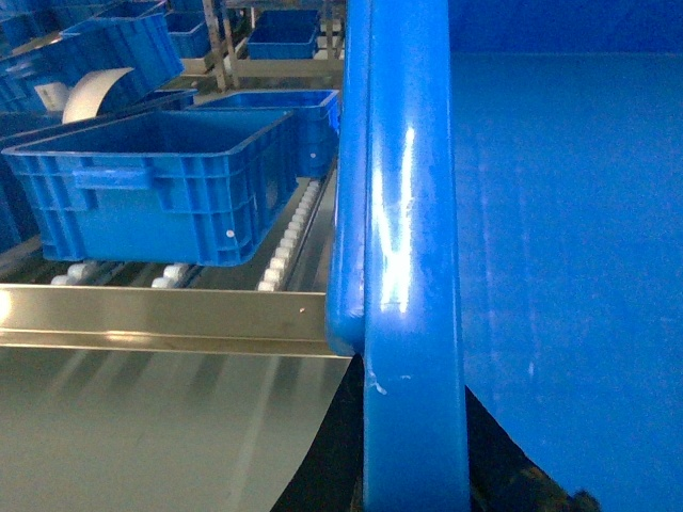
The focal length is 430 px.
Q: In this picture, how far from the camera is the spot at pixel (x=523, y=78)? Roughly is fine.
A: 11 inches
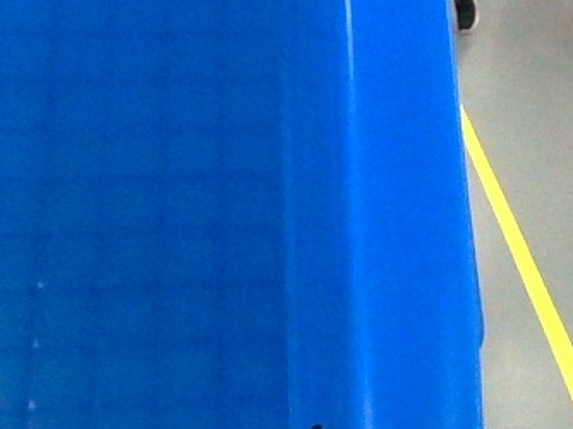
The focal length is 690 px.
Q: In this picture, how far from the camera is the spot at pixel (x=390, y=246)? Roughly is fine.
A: 3 inches
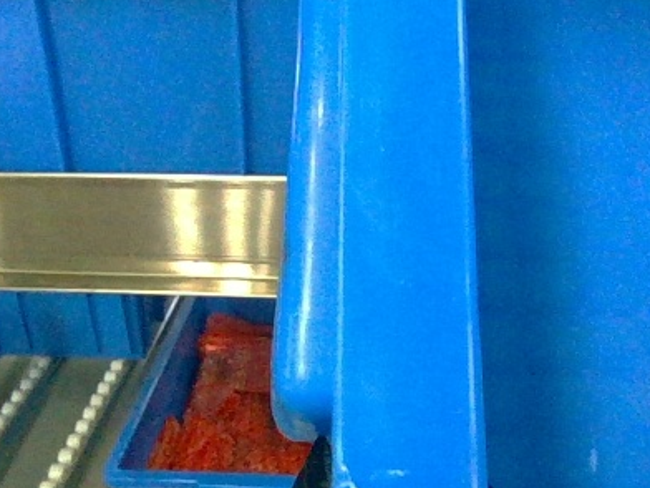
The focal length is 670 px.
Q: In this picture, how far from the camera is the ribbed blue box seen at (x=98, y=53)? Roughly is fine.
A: 19 inches
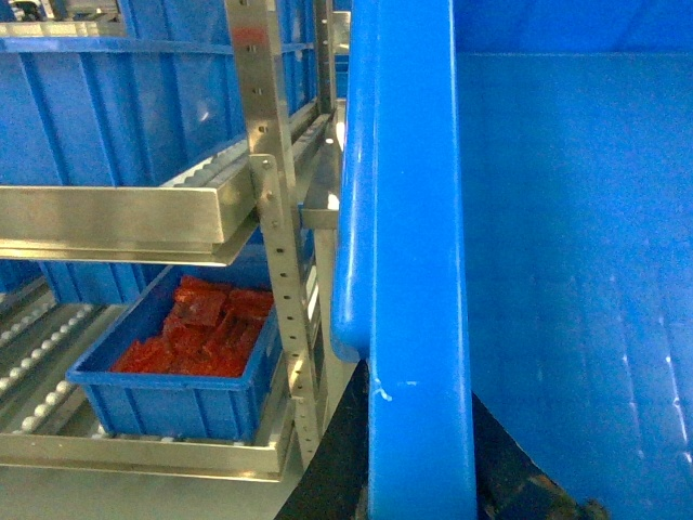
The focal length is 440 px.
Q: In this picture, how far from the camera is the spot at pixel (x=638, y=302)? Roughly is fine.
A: 9 inches
